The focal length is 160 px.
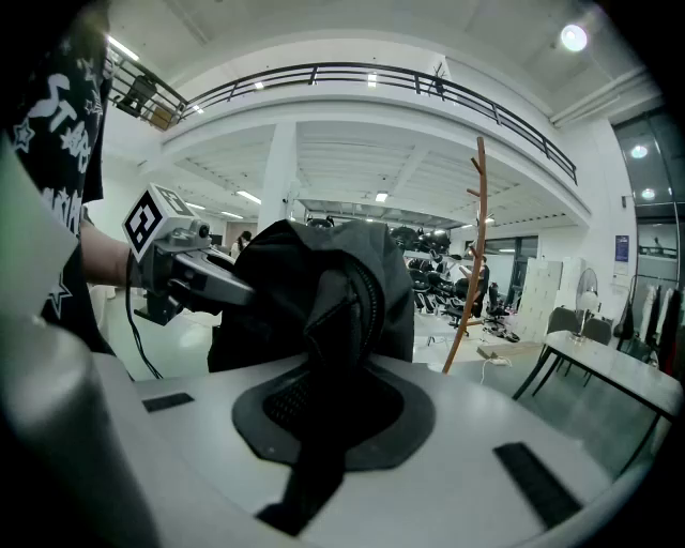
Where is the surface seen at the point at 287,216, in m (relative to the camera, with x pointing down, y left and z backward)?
(-0.552, 0.567, -1.531)

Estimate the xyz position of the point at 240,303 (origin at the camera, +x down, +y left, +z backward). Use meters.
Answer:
(0.035, 0.114, -0.158)

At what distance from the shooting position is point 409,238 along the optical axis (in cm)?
150.8

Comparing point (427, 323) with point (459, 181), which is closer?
point (427, 323)

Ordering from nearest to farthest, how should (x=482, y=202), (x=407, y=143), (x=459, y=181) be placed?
1. (x=482, y=202)
2. (x=407, y=143)
3. (x=459, y=181)

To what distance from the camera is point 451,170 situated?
82.74 inches

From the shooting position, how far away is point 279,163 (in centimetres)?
132.8

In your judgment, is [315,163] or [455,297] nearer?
[455,297]

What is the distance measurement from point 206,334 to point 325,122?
3.129 meters

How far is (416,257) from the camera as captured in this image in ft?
4.853

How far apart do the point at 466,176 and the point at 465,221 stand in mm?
1550

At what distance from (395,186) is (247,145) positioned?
2.799 meters

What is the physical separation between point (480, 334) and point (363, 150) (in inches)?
168.14

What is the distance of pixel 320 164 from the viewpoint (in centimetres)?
265.4

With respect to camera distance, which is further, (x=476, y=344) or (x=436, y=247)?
(x=476, y=344)

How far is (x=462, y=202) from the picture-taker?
3.187 metres

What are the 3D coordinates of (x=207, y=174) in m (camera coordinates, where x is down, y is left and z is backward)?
(-2.202, 3.113, -2.685)

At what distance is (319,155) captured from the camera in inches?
93.39

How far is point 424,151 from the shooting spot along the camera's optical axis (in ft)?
5.356

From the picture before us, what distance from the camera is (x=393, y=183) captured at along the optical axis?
3061 mm

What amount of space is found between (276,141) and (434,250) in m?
1.945

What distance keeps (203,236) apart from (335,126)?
194.0 cm

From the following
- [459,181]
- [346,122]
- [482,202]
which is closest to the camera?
[482,202]
